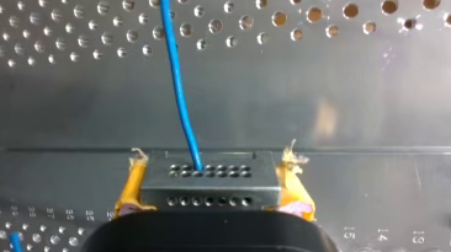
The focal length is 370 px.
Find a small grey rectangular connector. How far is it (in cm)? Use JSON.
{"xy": [235, 185], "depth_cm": 11.2}
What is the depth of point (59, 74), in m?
0.278
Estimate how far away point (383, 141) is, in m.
0.217
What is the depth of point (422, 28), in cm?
19.7
